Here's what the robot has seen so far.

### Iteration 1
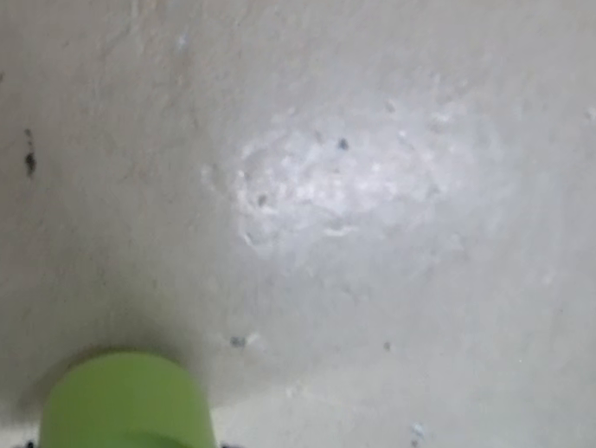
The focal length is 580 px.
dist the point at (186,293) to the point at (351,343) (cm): 3.3

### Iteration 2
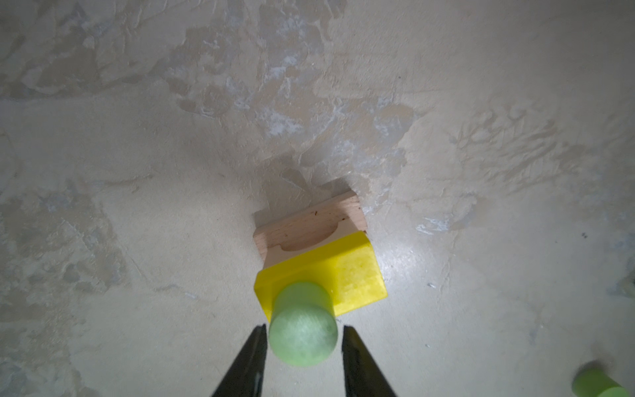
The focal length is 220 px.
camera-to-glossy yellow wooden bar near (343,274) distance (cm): 10.6

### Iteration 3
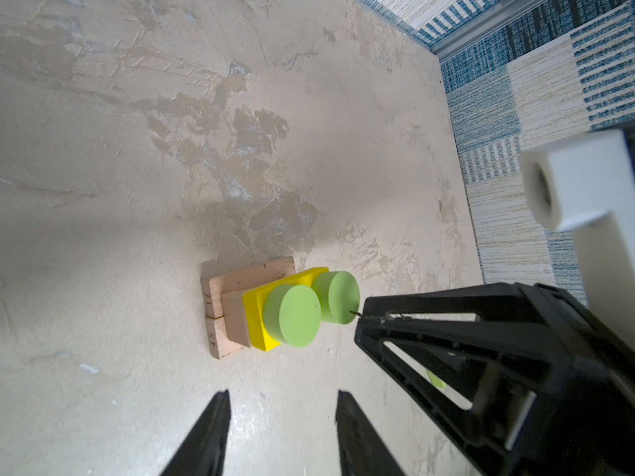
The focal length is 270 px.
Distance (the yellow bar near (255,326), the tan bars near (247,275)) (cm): 5.0

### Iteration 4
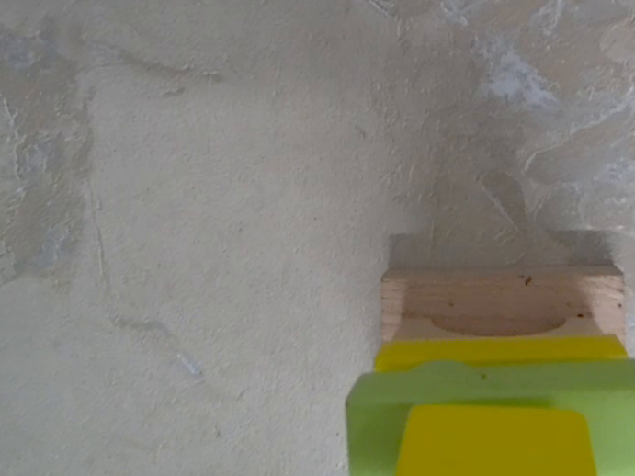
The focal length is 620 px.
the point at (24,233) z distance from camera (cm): 23.9
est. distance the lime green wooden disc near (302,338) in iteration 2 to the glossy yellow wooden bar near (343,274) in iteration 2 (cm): 3.1
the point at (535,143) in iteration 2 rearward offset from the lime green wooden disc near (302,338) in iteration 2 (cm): 6.9
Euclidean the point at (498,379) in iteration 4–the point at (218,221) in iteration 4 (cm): 12.5
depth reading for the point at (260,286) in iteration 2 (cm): 10.8
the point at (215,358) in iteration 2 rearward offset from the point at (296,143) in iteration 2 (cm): 3.1
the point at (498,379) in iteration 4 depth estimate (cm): 11.9
